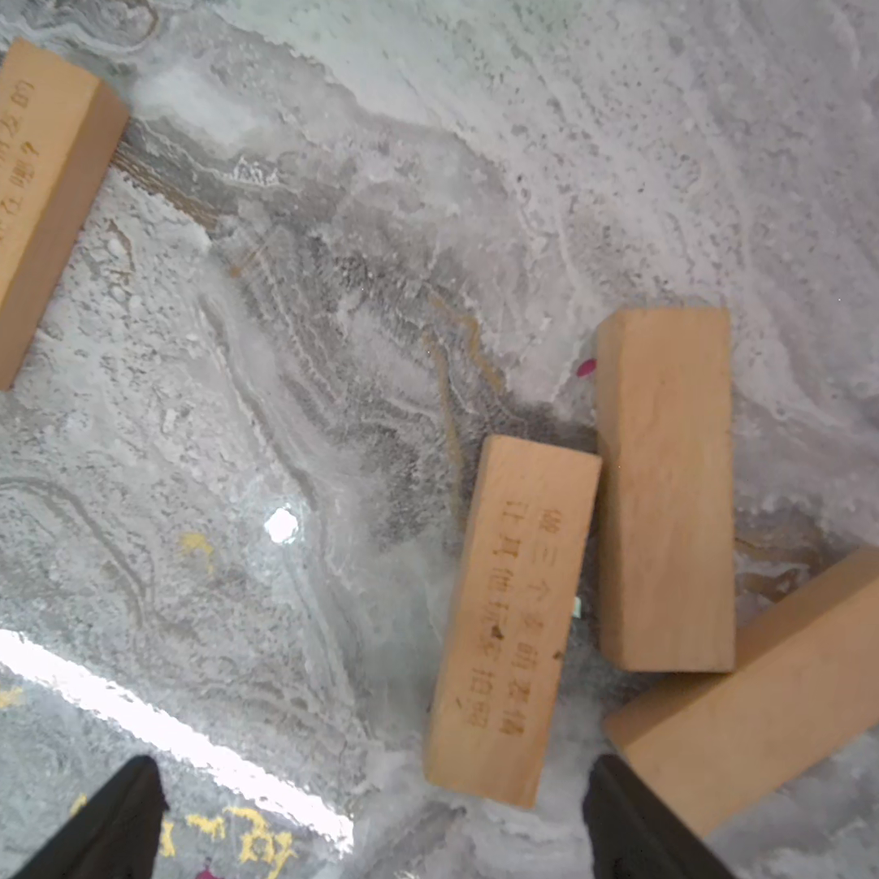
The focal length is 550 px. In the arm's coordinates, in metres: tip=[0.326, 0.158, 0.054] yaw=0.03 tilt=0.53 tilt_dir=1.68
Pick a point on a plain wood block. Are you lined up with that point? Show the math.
Plain wood block: pixel (867, 638)
Going straight down, the gripper lands at: (377, 704)
Gap right in the picture ~ 0.107 m
Gap up in the picture ~ 0.021 m
Picture right, in the arm's axes = (cos(yaw), sin(yaw)) = (cos(0.03), sin(0.03)) = (1.000, 0.030)
Picture up, in the arm's axes = (-sin(yaw), cos(yaw)) = (-0.030, 1.000)
Move = gap right * picture right + gap up * picture up = 0.107 * (1.000, 0.030) + 0.021 * (-0.030, 1.000) = (0.106, 0.024) m
Target = tip + move = (0.326, 0.158) + (0.106, 0.024) = (0.432, 0.182) m
Distance to move = sqrt(0.106**2 + 0.024**2) = 0.109 m
Lined up (within 0.02 m)? 0.109 >= 0.02, so no
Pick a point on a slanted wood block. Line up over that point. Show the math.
Slanted wood block: pixel (49, 127)
Going straight down, the gripper lands at: (377, 704)
Gap right in the picture ~ -0.078 m
Gap up in the picture ~ 0.129 m
Picture right, in the arm's axes = (cos(yaw), sin(yaw)) = (cos(0.03), sin(0.03)) = (1.000, 0.030)
Picture up, in the arm's axes = (-sin(yaw), cos(yaw)) = (-0.030, 1.000)
Move = gap right * picture right + gap up * picture up = -0.078 * (1.000, 0.030) + 0.129 * (-0.030, 1.000) = (-0.082, 0.127) m
Target = tip + move = (0.326, 0.158) + (-0.082, 0.127) = (0.244, 0.285) m
Distance to move = sqrt((-0.082)**2 + 0.127**2) = 0.151 m
Lined up before the move (within 0.02 m)? 0.151 >= 0.02, so no
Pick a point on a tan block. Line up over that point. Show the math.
Tan block: pixel (661, 380)
Going straight down, the gripper lands at: (377, 704)
Gap right in the picture ~ 0.063 m
Gap up in the picture ~ 0.073 m
Picture right, in the arm's axes = (cos(yaw), sin(yaw)) = (cos(0.03), sin(0.03)) = (1.000, 0.030)
Picture up, in the arm's axes = (-sin(yaw), cos(yaw)) = (-0.030, 1.000)
Move = gap right * picture right + gap up * picture up = 0.063 * (1.000, 0.030) + 0.073 * (-0.030, 1.000) = (0.061, 0.075) m
Target = tip + move = (0.326, 0.158) + (0.061, 0.075) = (0.387, 0.233) m
Distance to move = sqrt(0.061**2 + 0.075**2) = 0.097 m
Lined up before the move (within 0.02 m)? 0.097 >= 0.02, so no
